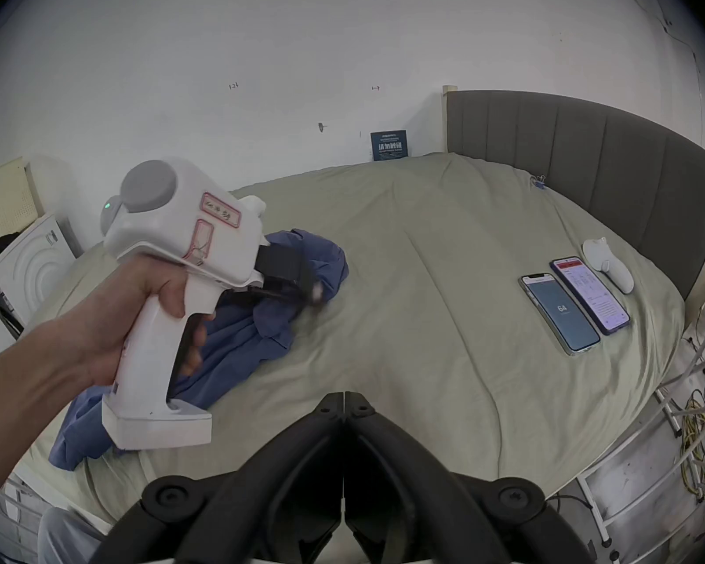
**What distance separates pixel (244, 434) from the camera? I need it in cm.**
Estimated at 20 cm.

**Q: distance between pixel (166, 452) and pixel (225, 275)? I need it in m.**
Estimated: 0.22 m.

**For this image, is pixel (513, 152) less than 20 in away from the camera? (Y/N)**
N

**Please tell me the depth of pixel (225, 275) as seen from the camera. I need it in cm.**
Pixel (225, 275) sits about 17 cm away.

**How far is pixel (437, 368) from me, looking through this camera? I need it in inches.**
About 9 in from the camera.

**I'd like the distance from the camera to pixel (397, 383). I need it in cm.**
The camera is 23 cm from pixel (397, 383).

